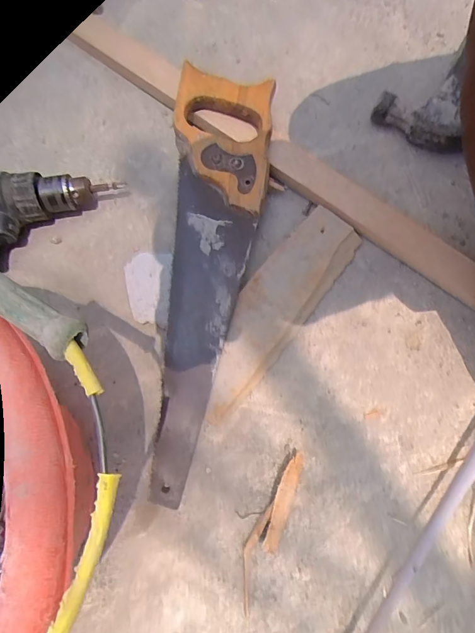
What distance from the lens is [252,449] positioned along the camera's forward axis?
0.327 m

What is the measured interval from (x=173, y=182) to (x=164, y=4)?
0.262 metres

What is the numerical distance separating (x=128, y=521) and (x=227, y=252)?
242 millimetres

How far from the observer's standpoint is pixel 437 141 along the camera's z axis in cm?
39.4

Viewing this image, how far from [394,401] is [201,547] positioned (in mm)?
200

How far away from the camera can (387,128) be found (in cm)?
41.2

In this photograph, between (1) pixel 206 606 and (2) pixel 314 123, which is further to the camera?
(2) pixel 314 123

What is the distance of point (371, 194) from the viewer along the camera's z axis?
0.389 m

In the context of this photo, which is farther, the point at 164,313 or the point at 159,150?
the point at 159,150

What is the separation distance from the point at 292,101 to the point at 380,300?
0.246 meters

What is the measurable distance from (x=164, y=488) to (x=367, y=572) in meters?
0.172

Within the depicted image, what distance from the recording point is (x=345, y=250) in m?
0.371

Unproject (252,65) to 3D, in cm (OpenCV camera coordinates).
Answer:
(1.8, -29.2, 44.9)

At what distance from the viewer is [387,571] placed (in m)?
0.301

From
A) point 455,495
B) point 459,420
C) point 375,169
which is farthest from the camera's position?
point 375,169

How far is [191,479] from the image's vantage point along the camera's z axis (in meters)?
0.320

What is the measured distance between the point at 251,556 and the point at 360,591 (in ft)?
0.284

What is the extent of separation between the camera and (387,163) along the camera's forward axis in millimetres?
407

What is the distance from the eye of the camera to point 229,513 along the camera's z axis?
31.4 centimetres

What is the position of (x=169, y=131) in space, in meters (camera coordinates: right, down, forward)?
(-0.074, -0.200, 0.419)

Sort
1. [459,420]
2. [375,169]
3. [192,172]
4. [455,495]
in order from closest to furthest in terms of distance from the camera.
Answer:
1. [455,495]
2. [459,420]
3. [192,172]
4. [375,169]

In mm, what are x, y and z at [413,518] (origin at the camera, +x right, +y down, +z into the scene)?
(141, 162, 309)
